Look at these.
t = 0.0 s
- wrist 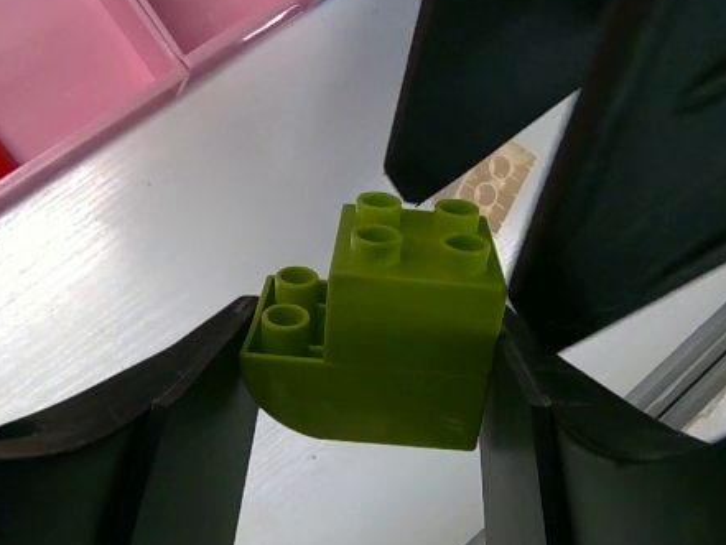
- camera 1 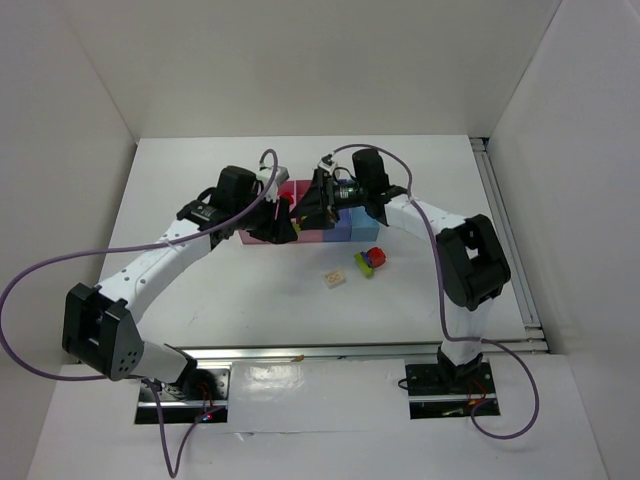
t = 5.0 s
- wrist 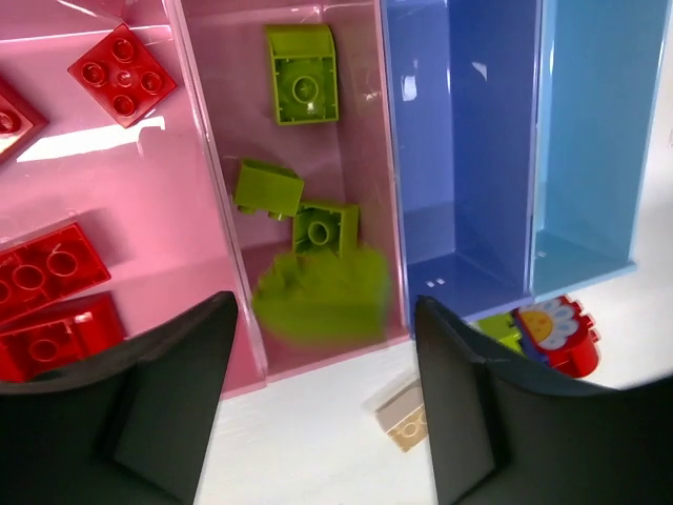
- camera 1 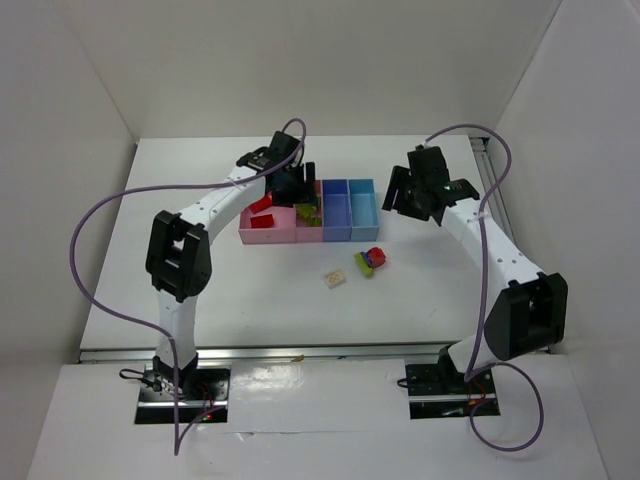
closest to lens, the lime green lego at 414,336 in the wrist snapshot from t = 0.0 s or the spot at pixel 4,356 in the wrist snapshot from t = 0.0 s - the lime green lego at 414,336 in the wrist snapshot from t = 0.0 s
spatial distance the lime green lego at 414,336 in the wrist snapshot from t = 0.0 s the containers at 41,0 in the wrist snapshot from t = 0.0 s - 0.236 metres
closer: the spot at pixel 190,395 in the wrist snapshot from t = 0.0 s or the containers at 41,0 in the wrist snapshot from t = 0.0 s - the spot at pixel 190,395 in the wrist snapshot from t = 0.0 s
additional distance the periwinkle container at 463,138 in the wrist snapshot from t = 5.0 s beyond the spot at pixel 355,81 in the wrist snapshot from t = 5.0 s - 0.058 metres
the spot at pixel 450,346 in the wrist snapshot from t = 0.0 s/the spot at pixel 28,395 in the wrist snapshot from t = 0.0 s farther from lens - the spot at pixel 28,395 in the wrist snapshot from t = 0.0 s
